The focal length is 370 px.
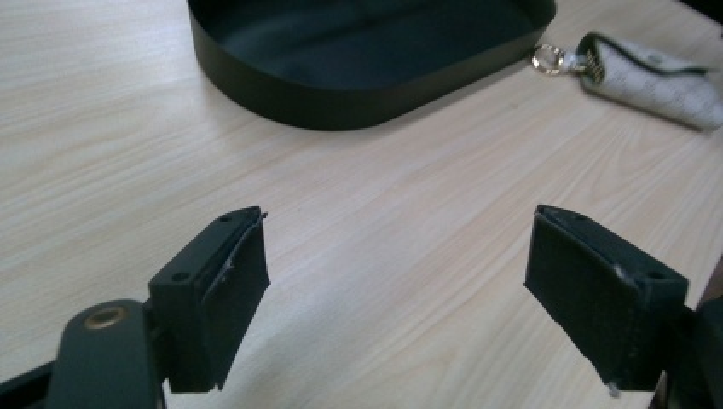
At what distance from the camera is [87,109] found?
17.9cm

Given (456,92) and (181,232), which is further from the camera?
(456,92)

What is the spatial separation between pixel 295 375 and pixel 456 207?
114mm

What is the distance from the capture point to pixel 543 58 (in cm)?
29.5

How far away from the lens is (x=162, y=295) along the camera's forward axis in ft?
0.212

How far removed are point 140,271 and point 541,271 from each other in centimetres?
14.2

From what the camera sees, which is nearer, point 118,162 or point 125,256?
point 125,256

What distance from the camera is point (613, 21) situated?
0.378 m

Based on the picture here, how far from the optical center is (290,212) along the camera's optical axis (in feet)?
0.569

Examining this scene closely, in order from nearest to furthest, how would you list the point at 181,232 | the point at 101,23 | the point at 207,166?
the point at 181,232, the point at 207,166, the point at 101,23

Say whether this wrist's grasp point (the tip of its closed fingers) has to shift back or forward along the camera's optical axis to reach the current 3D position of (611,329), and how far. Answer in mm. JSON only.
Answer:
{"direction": "back", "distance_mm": 43}

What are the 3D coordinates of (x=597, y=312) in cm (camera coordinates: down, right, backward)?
(2.2, 4.8, -7.4)

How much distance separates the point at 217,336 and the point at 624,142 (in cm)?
29.7

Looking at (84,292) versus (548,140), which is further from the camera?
(548,140)

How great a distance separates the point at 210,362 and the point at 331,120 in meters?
0.151

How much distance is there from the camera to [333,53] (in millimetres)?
244

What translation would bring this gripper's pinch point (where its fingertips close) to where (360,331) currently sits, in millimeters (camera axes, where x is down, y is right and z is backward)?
(44, -10, -37)

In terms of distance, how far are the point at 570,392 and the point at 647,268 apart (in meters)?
0.115

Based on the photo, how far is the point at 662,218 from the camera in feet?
0.742

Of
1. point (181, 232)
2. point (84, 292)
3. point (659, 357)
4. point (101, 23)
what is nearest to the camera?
point (659, 357)

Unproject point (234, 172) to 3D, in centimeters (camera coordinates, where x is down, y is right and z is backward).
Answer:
(-1.5, -6.1, -17.8)

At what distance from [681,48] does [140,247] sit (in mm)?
508

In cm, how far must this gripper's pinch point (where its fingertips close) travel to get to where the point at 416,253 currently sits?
6.6

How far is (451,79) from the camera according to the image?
0.232m

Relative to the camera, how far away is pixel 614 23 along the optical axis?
0.377m

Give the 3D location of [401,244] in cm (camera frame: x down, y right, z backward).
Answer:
(1.9, 1.9, -17.6)

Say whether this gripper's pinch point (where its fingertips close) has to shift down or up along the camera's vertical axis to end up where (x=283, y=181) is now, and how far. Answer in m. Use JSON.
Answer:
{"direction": "up", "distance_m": 0.019}
